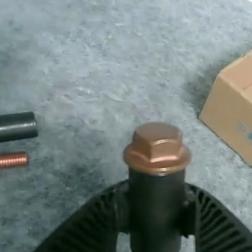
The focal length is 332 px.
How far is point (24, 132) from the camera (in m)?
0.223
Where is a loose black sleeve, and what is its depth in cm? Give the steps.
Position in the image: (7, 127)
Edges: (5, 114), (8, 140)
Size in pixels = sqrt((8 - 5)**2 + (140 - 114)**2) = 26 px
True size ~ 1.7 cm
Depth = focal length * true size / size in pixels = 332 * 1.7 / 26 = 21.7 cm
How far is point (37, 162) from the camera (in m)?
0.217
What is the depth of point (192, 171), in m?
0.245
